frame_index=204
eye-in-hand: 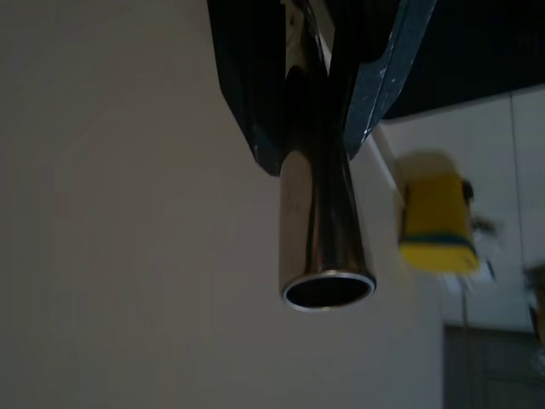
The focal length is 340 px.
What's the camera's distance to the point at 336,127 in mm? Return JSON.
{"result_mm": 72}
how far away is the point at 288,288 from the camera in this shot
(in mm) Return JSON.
{"result_mm": 66}
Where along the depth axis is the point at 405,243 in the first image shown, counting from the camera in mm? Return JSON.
{"result_mm": 962}
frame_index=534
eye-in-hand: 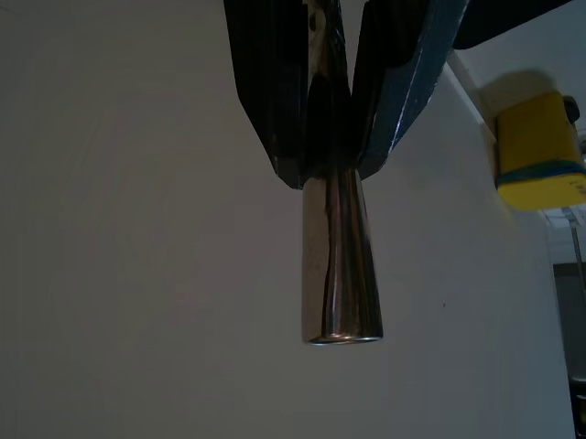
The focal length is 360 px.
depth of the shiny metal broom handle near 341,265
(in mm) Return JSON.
{"result_mm": 74}
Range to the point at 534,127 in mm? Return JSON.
{"result_mm": 917}
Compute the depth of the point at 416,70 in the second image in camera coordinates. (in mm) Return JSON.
{"result_mm": 64}
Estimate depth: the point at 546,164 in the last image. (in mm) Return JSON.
{"result_mm": 867}
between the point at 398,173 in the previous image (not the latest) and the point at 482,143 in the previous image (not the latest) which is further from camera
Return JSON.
{"result": "point at 398,173 in the previous image (not the latest)"}
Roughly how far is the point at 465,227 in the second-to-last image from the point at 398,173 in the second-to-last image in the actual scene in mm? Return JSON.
{"result_mm": 239}
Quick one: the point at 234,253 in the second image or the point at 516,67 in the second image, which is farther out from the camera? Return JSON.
{"result": "point at 516,67 in the second image"}
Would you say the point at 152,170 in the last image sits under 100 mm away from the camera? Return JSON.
{"result": false}
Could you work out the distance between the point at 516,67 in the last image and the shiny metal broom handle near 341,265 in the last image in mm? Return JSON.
{"result_mm": 1033}
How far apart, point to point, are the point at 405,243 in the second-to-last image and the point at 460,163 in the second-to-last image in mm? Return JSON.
{"result_mm": 273}
